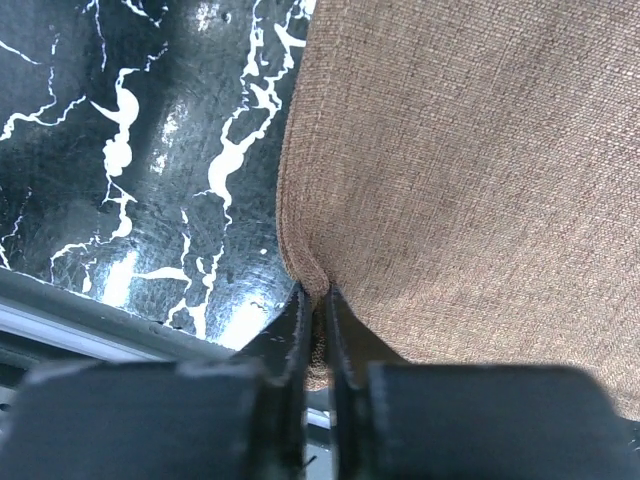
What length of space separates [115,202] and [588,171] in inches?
6.08

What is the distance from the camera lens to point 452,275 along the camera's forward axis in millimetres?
141

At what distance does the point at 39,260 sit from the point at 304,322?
0.357ft

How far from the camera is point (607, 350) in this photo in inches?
6.12

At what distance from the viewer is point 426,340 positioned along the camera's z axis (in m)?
0.156

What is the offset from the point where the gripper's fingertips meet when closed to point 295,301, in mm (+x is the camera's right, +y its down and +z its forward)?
(-7, -1, -26)

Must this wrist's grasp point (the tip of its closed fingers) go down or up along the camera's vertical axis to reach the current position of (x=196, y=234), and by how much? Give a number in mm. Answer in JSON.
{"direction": "up", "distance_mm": 23}

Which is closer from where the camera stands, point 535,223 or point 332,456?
point 535,223

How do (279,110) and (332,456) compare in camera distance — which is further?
(332,456)

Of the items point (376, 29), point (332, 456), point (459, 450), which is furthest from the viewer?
point (332, 456)

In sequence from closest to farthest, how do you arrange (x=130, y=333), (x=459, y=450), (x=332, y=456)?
1. (x=459, y=450)
2. (x=130, y=333)
3. (x=332, y=456)

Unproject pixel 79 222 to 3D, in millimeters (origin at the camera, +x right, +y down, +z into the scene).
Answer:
(-86, -8, 136)

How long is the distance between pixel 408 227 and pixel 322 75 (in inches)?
2.18

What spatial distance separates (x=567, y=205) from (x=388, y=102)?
0.069 meters

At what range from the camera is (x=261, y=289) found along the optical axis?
0.151m

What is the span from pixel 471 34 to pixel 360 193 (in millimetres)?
54

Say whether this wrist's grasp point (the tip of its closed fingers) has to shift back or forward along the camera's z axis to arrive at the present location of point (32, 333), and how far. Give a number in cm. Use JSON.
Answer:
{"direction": "forward", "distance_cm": 1.8}

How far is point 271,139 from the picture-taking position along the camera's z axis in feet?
0.398

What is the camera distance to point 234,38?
0.107 meters

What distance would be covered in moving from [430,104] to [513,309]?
8.5 cm

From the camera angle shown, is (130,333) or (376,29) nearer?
(376,29)

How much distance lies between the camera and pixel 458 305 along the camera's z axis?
14.7 centimetres

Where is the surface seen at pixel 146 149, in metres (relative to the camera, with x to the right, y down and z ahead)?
(-0.056, -0.030, 0.123)

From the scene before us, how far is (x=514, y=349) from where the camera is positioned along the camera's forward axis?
158 millimetres

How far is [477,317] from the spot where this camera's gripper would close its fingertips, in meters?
0.061

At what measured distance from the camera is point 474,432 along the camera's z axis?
0.030 metres

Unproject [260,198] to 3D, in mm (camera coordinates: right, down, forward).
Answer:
(-21, -15, 131)
